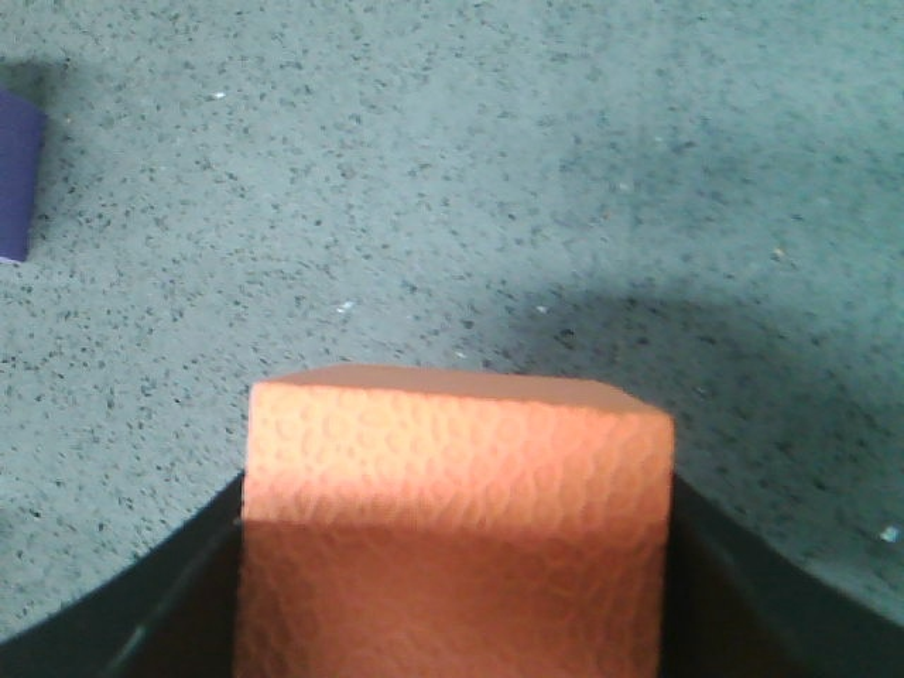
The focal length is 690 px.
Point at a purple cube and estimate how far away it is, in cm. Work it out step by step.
Pixel: (23, 123)
Endpoints: (23, 100), (23, 260)
Size in the image = 260 - 100 = 160 px
Actual size: about 6.0 cm
Distance from the camera = focal length * actual size / size in the image = 690 * 6.0 / 160 = 25.9 cm
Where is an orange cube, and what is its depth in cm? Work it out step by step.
Pixel: (449, 523)
Endpoints: (243, 518), (666, 540)
Size in the image = sqrt((666 - 243)^2 + (540 - 518)^2) = 424 px
Actual size: about 5.7 cm
Distance from the camera = focal length * actual size / size in the image = 690 * 5.7 / 424 = 9.3 cm
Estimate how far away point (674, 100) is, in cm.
23.0
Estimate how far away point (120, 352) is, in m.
0.25
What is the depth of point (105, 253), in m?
0.26
